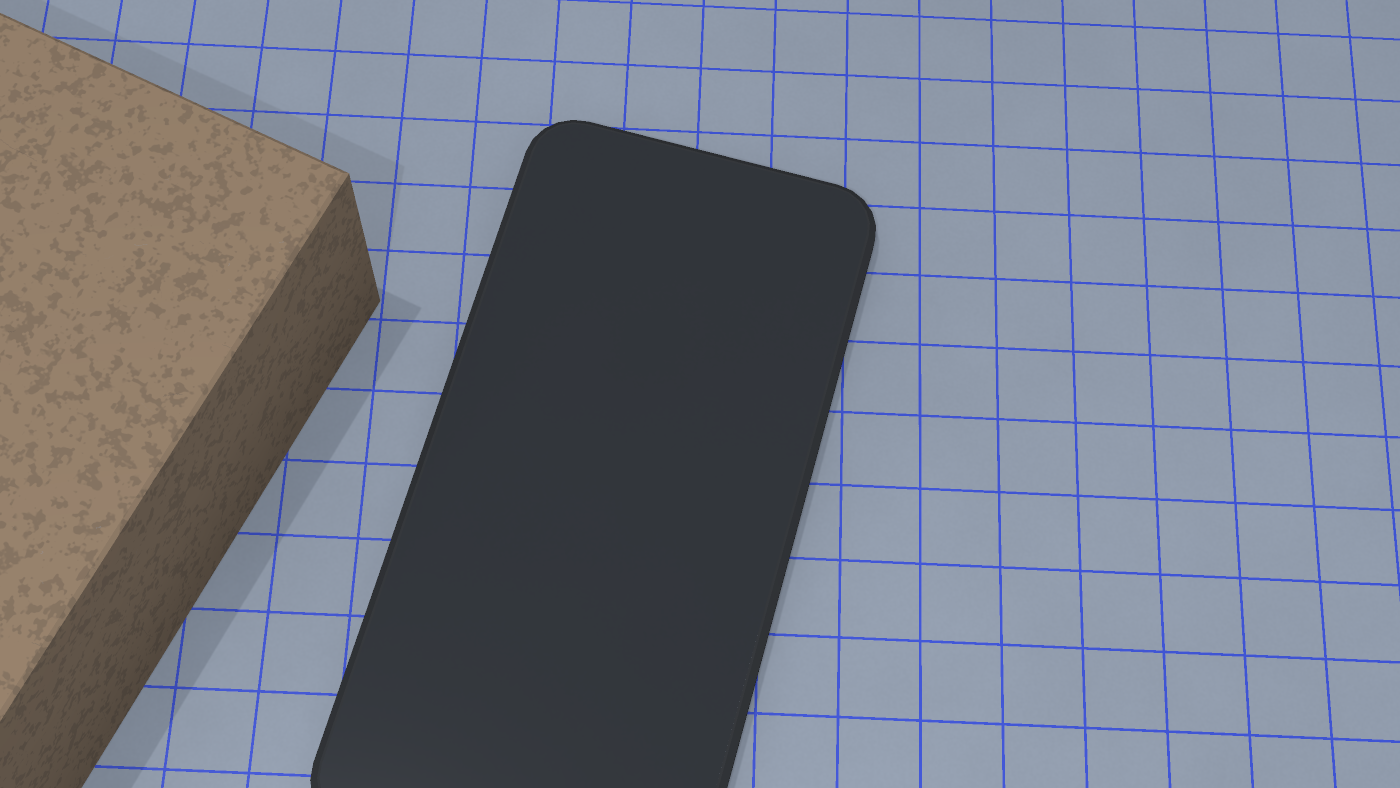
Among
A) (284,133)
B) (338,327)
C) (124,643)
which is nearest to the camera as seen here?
(124,643)

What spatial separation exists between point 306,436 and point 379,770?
2.95 inches

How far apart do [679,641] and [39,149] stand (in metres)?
0.154

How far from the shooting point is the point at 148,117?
419mm

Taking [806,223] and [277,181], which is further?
[806,223]

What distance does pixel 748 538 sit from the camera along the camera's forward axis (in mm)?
442

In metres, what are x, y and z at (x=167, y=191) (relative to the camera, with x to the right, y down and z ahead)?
(-0.100, -0.038, 0.413)

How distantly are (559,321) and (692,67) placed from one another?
73mm

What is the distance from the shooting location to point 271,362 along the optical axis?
42.2 centimetres

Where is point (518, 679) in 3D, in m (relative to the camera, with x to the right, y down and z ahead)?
(-0.035, 0.056, 0.429)

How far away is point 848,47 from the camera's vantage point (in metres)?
0.497

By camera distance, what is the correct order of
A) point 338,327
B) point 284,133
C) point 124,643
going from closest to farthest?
point 124,643 → point 338,327 → point 284,133

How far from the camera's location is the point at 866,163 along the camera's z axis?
485mm

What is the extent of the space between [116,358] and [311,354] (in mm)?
50

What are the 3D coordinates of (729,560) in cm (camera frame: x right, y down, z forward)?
(0.6, 3.3, 44.0)

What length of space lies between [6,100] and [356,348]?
8.8cm

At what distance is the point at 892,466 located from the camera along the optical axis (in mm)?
457

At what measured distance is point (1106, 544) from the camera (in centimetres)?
45.2

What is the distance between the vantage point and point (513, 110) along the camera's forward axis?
48.8cm

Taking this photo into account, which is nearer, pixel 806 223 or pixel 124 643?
pixel 124 643

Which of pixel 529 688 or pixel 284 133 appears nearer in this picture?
pixel 529 688

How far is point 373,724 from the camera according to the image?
1.393 ft

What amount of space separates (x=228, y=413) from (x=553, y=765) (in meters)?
0.091
